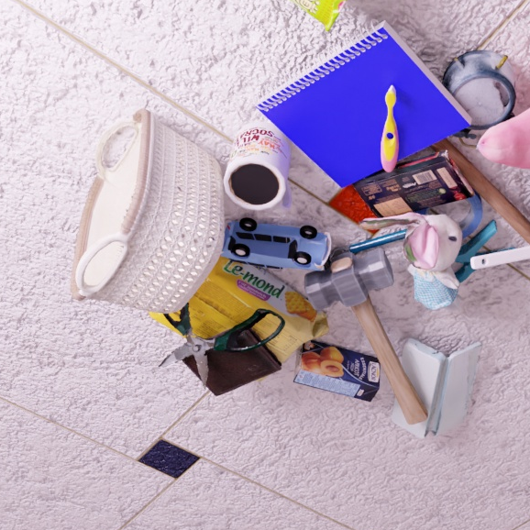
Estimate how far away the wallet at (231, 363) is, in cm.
121.5
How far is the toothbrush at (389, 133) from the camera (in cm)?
100.1
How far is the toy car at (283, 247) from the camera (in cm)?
114.6
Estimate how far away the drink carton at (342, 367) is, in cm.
129.6
